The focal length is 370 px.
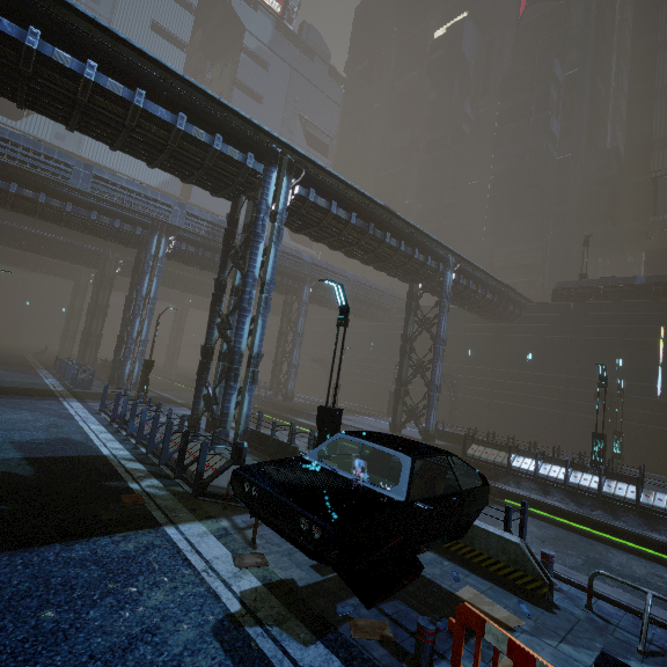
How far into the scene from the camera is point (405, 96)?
227 ft

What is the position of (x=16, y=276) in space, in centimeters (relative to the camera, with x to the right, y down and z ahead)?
(-5671, -1033, 6541)

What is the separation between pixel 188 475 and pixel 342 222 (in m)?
13.0

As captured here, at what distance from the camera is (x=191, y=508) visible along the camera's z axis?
810 centimetres

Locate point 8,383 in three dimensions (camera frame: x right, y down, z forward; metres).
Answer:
(-18.20, 2.80, 20.56)

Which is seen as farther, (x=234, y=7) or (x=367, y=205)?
(x=234, y=7)

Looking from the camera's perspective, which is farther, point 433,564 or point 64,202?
point 64,202

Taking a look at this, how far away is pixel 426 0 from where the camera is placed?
6932 cm

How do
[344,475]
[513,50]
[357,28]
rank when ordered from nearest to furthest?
[344,475]
[513,50]
[357,28]

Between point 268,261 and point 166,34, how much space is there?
55565mm

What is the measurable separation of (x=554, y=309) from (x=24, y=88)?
3461 cm

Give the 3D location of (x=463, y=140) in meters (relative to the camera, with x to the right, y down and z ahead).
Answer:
(19.83, -29.46, 56.28)

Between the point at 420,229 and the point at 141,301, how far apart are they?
19159 mm

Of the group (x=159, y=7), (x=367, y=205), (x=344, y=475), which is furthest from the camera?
(x=159, y=7)

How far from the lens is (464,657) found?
4.93 metres

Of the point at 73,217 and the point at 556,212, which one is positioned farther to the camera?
the point at 556,212

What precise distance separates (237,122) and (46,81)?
5.79 metres

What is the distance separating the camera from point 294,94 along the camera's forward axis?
64159mm

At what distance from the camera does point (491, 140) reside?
182 feet

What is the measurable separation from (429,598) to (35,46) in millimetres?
15722

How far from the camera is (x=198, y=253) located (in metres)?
28.1

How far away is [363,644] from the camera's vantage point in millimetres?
4858

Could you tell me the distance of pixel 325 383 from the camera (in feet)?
159
